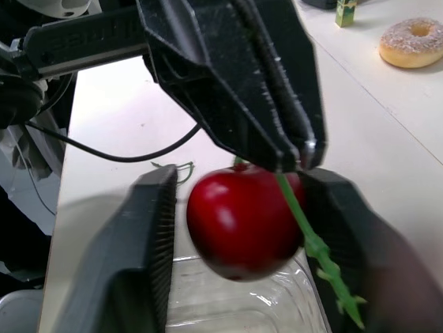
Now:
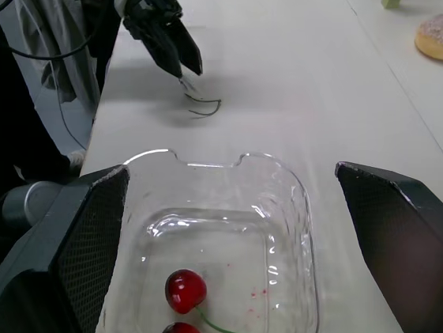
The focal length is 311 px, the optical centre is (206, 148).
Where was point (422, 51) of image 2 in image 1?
[390, 63]
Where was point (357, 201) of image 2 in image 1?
on the gripper
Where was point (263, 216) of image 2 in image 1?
[268, 303]
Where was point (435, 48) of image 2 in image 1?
[403, 58]
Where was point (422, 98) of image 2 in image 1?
[406, 113]
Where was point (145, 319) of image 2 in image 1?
out of view
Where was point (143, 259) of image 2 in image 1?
out of view
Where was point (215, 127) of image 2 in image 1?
hidden
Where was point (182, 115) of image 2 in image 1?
hidden
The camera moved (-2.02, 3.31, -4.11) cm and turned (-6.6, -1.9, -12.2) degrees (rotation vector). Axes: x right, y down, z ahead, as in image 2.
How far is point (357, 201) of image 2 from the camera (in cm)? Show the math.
Match in image 1: it moves with the camera, so can't triangulate
Depth by eye ≈ 8.9 cm
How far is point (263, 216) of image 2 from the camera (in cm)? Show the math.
Match in image 1: (268, 303)
Lens distortion: small
With the camera's turn undone = (268, 303) rotated by (6.6, 1.9, 12.2) degrees = (246, 271)
Shift in y = 271 - 216 = 55 px
Pixels from centre = 271 - 148 = 123 px
Depth = (focal length * move down - pixels from centre * move ahead) / shift = (311 * 3.31 - 123 * (-4.11)) / 55 = (1029.41 - (-505.53)) / 55 = 1534.94 / 55 = 27.9 cm
